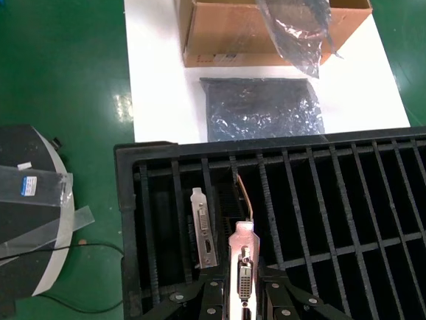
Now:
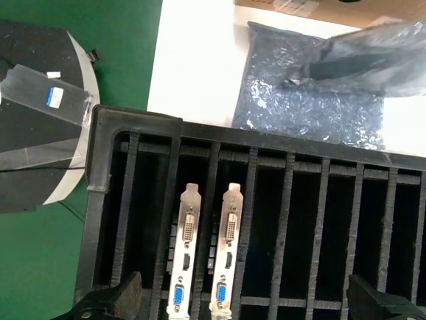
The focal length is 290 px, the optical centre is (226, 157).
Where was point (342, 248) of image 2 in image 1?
[316, 212]
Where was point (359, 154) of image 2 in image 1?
[305, 139]
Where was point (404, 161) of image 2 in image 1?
[336, 138]
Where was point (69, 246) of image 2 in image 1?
out of view
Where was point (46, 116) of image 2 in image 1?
[21, 207]
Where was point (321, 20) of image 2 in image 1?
[250, 65]
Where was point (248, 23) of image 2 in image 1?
[200, 79]
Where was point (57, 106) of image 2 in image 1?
[32, 194]
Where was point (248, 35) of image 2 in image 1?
[201, 87]
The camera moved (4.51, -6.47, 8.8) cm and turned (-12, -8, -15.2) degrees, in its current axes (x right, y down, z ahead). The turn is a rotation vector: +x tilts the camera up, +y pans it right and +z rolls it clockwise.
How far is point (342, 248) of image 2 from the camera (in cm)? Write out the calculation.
Same point in image 1: (316, 212)
Lens distortion: small
Corrected for the turn = (316, 212) rotated by (12, 8, 15.2) degrees = (349, 180)
Shift in y = 180 − 248 = -68 px
Pixels from centre = 180 − 157 = 23 px
Depth = (focal length × move down − pixels from centre × move ahead) / shift = (290 × (-6.47) − 23 × 8.8) / (-68) = (-1876.3 − 202.4) / (-68) = -2078.7 / (-68) = 30.6 cm
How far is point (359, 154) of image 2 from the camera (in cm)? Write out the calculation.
Same point in image 1: (305, 139)
Lens distortion: small
Corrected for the turn = (305, 139) rotated by (12, 8, 15.2) degrees = (364, 104)
Shift in y = 104 − 154 = -50 px
Pixels from centre = 104 − 157 = -53 px
Depth = (focal length × move down − pixels from centre × move ahead) / shift = (290 × (-6.47) − (-53) × 8.8) / (-50) = (-1876.3 − (-466.4)) / (-50) = -1409.9 / (-50) = 28.2 cm
